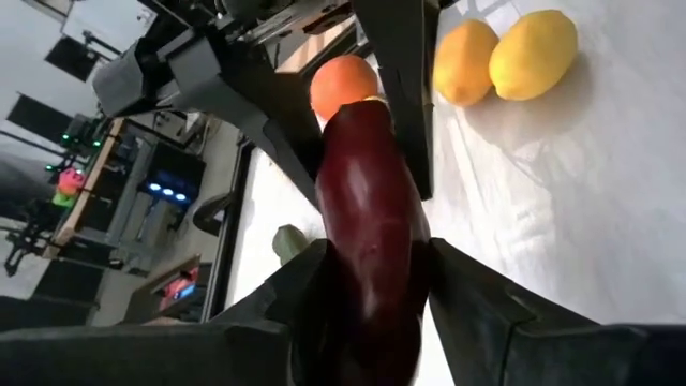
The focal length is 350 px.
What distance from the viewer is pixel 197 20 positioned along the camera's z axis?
4.74 inches

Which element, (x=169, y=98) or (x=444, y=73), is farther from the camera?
(x=444, y=73)

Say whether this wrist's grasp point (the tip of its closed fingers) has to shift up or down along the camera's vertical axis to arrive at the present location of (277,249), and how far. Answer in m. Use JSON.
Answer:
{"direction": "down", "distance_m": 0.037}

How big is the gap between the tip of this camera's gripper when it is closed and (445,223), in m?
0.17

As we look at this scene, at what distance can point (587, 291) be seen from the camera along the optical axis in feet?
0.62

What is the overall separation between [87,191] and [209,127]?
146.5 centimetres

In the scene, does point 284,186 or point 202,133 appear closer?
point 284,186

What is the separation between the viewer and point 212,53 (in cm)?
11.7

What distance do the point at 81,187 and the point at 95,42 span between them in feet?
5.30

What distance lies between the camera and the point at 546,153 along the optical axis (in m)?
0.23

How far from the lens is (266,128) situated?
130 mm

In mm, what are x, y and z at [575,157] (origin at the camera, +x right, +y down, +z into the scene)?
(147, -25, 221)

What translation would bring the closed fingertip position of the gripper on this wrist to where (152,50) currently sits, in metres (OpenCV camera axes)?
(-0.085, -0.075, 0.024)

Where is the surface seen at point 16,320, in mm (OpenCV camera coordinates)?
(-3029, 1135, 3165)

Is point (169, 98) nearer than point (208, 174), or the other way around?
point (169, 98)

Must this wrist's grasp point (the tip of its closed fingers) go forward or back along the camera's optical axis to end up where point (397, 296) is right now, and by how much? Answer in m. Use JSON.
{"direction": "back", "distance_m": 0.026}

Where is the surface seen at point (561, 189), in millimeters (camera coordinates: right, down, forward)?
(136, -5, 219)

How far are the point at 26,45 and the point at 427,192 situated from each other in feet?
18.33

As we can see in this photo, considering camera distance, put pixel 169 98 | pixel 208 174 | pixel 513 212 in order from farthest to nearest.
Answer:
pixel 208 174 → pixel 513 212 → pixel 169 98

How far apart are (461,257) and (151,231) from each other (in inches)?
144.68

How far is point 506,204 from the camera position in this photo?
0.793ft

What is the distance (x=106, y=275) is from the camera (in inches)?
147.53

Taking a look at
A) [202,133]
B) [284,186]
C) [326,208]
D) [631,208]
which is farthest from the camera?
[202,133]

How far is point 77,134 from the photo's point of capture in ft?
11.78

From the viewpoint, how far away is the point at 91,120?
358.7 cm

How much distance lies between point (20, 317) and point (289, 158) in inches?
174.26

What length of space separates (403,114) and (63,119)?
4.83 m
